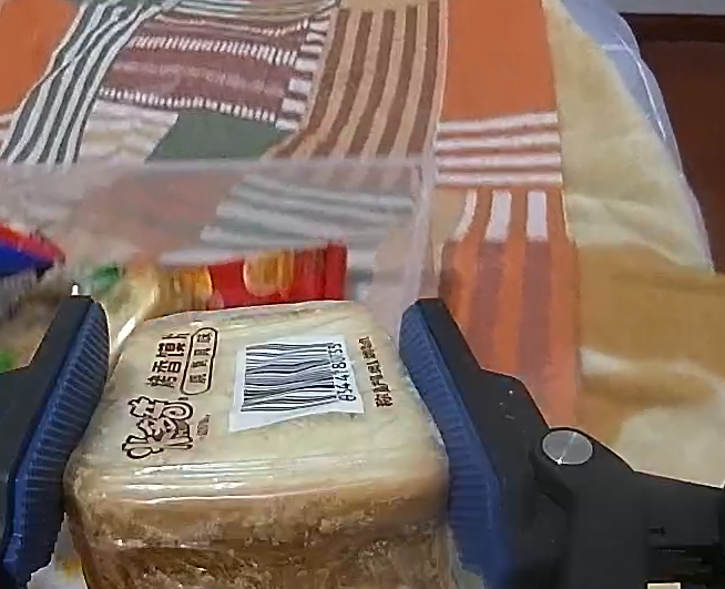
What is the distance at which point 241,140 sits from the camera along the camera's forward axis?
561 millimetres

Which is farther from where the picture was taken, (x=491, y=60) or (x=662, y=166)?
(x=491, y=60)

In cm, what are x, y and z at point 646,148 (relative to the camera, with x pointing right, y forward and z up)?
(22.5, 49.5, 10.3)

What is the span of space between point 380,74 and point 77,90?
0.971ft

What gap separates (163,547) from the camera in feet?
0.290

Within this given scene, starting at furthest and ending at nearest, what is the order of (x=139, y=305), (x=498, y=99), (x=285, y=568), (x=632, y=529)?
(x=498, y=99)
(x=139, y=305)
(x=285, y=568)
(x=632, y=529)

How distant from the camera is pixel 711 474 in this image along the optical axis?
239 millimetres

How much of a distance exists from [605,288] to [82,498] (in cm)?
27.1

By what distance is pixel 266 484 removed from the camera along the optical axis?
8.9cm

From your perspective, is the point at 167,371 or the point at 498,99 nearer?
the point at 167,371

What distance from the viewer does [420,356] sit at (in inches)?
4.27

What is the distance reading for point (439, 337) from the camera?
0.353 ft

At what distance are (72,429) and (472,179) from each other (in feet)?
1.390

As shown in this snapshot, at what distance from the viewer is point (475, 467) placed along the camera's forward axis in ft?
0.286

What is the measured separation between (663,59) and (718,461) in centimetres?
158.1

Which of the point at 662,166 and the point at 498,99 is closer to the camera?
the point at 662,166

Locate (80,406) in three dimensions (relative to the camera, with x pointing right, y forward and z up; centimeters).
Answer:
(-4.1, 9.6, -1.8)

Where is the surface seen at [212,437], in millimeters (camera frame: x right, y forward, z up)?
(-21, 96, -21)

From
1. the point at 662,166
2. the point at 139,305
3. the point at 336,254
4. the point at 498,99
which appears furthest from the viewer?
the point at 498,99

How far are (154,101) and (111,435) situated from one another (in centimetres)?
54.7

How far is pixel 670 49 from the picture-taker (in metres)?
1.575

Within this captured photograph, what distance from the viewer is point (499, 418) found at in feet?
0.301
